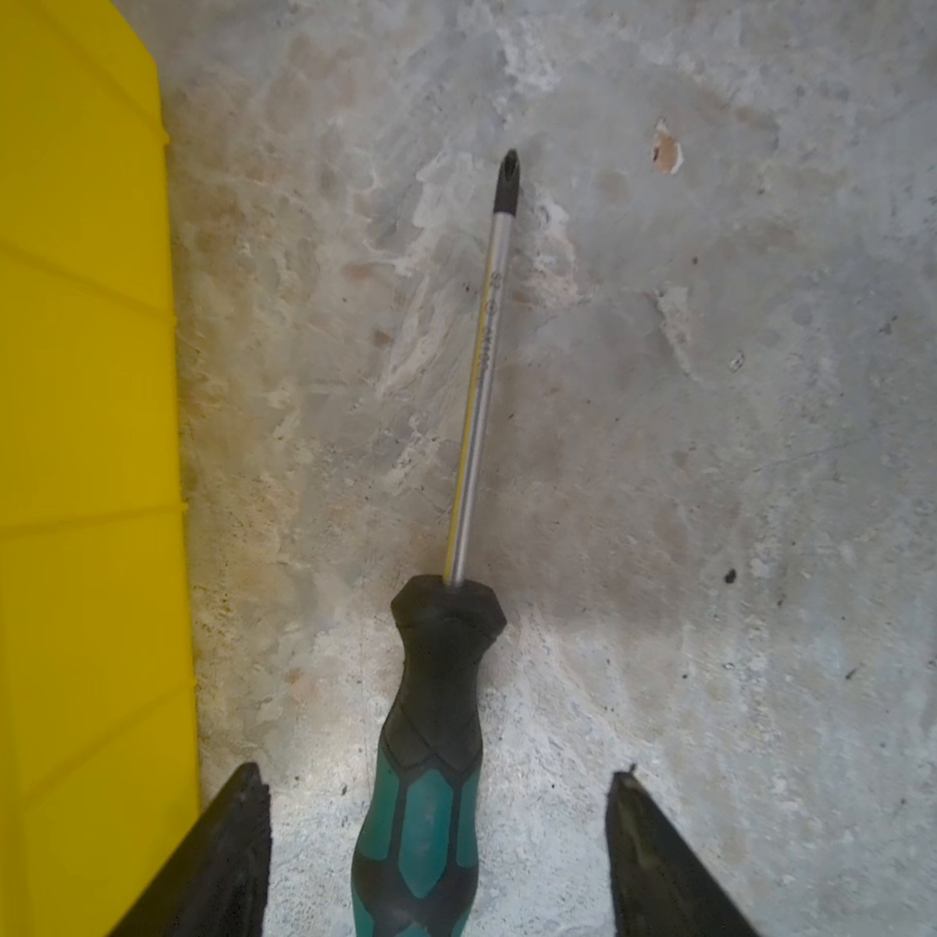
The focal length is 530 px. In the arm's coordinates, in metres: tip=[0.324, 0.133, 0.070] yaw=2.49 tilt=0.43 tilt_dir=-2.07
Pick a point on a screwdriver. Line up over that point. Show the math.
Screwdriver: at (416, 841)
Going straight down, the gripper lands at: (462, 713)
Error right in the picture ≈ -0.010 m
Error up in the picture ≈ -0.026 m
Picture right, in the arm's axes = (cos(yaw), sin(yaw)) = (cos(2.49), sin(2.49)) = (-0.795, 0.606)
Picture up, in the arm's axes = (-sin(yaw), cos(yaw)) = (-0.606, -0.795)
Move = error right * picture right + error up * picture up = -0.010 * (-0.795, 0.606) + (-0.026) * (-0.606, -0.795) = (0.024, 0.015) m
New position = tip + move = (0.324, 0.133) + (0.024, 0.015) = (0.348, 0.148) m
Length of the move = sqrt(0.024^2 + 0.015^2) = 0.028 m
Already lined up (within 0.02 m)? 0.028 >= 0.02, so no
